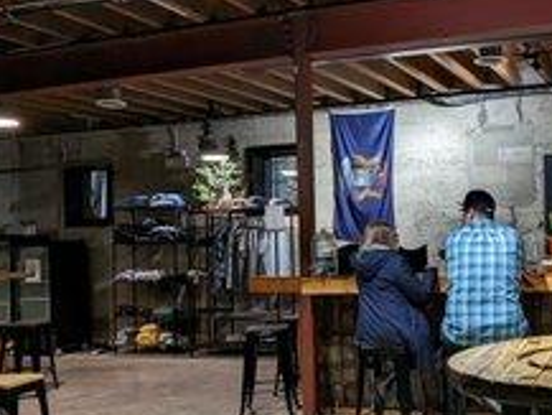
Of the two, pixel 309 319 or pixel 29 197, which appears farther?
pixel 29 197

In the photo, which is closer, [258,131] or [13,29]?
[13,29]

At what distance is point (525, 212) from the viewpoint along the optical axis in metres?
8.41

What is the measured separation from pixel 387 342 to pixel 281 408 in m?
1.81

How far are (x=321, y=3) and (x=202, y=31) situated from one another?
1.19 meters

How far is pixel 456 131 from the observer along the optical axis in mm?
8894

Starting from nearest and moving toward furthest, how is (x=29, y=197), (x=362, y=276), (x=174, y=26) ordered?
(x=362, y=276) < (x=174, y=26) < (x=29, y=197)

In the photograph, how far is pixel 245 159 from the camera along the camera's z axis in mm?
10425

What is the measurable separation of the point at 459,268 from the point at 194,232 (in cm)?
655

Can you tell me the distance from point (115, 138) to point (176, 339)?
10.4ft

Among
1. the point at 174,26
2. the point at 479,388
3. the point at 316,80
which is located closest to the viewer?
the point at 479,388

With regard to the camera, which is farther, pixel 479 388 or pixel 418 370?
pixel 418 370

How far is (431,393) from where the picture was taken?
16.5 feet

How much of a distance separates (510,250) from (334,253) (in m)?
1.87

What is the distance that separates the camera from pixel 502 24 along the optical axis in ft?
17.1

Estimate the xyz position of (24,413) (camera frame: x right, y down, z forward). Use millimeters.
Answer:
(-2078, 1783, 7046)

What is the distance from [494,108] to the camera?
8.62 meters

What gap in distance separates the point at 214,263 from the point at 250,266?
47cm

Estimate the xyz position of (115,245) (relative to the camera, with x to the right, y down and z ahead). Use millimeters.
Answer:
(-2197, 552, 11483)

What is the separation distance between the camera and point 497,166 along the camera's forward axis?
8582 mm

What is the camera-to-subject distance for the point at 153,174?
11.3m

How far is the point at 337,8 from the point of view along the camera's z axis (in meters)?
5.88

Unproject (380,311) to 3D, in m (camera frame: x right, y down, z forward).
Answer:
(0.69, 0.68, 4.74)
